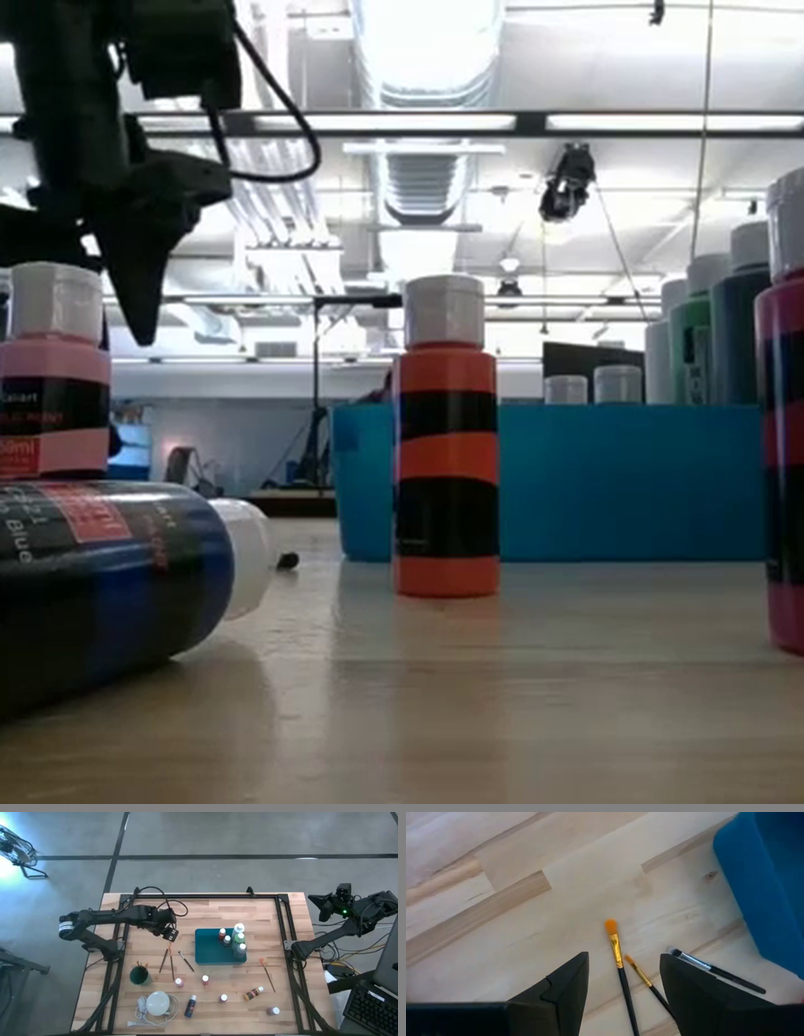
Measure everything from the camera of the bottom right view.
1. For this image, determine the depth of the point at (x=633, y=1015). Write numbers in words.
two hundred thirty-four millimetres
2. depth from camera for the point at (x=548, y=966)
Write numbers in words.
two hundred twenty-three millimetres
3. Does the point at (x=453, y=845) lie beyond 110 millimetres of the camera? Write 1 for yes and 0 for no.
1
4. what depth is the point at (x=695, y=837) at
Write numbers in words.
two hundred nineteen millimetres
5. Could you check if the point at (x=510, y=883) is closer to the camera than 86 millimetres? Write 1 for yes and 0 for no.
0
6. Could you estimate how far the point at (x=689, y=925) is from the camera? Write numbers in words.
two hundred thirty-one millimetres
